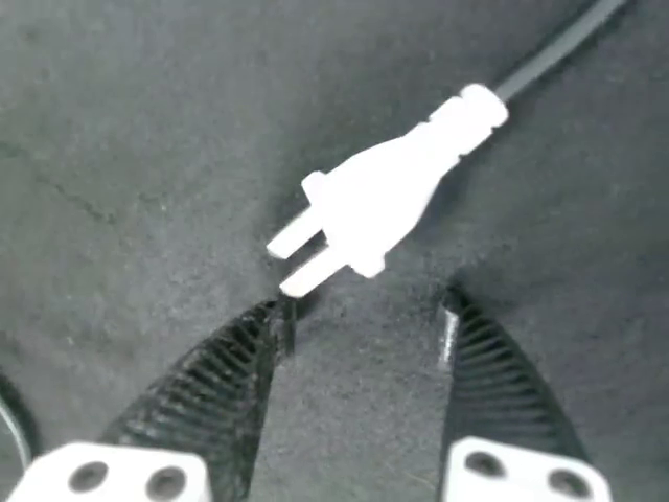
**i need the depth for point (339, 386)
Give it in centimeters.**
Roughly 13.8 centimeters from the viewpoint.

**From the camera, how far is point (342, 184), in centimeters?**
Estimated at 9.5 centimeters.

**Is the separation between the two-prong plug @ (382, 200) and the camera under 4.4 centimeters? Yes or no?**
no

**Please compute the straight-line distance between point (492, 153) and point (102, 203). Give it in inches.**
They're about 3.5 inches apart.

